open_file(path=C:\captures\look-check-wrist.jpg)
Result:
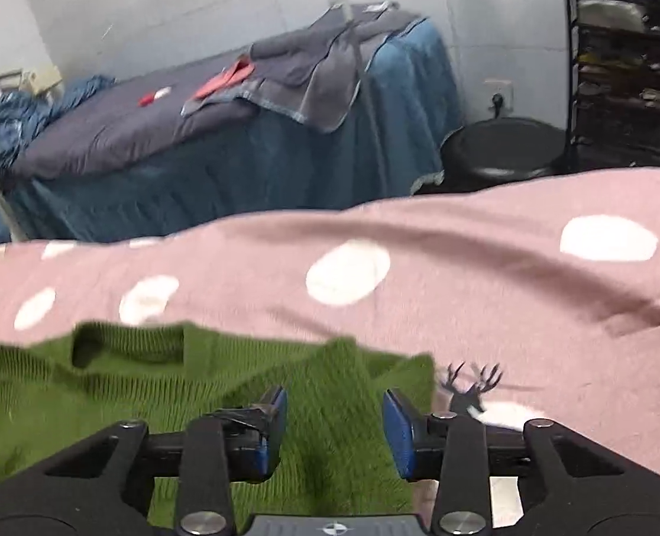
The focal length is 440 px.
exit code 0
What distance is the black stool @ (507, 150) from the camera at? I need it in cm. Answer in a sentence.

Its depth is about 89.5 cm.

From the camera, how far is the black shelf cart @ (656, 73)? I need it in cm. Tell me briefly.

56.2 cm or so.

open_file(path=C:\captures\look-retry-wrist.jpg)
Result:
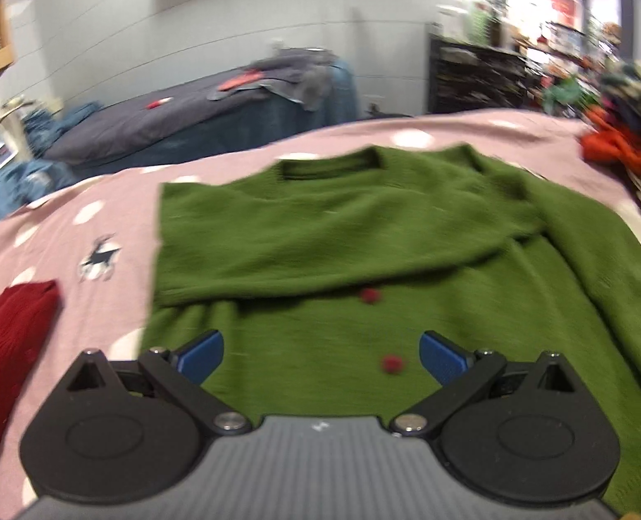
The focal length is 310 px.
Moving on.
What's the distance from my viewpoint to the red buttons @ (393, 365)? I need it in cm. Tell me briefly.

Estimated at 20.1 cm.

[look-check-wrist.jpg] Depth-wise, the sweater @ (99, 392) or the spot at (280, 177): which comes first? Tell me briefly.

Going with the sweater @ (99, 392).

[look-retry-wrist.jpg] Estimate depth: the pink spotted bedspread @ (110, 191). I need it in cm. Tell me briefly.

Roughly 49.6 cm.

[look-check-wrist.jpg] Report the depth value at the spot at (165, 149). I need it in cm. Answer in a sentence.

It's roughly 92.6 cm from the lens.

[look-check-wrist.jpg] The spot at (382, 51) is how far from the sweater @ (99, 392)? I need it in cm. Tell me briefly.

76.3 cm or so.

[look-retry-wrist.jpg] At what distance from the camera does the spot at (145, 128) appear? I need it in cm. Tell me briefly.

Somewhere near 90.9 cm.

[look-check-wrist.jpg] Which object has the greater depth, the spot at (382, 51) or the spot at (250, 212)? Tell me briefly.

Probably the spot at (250, 212).

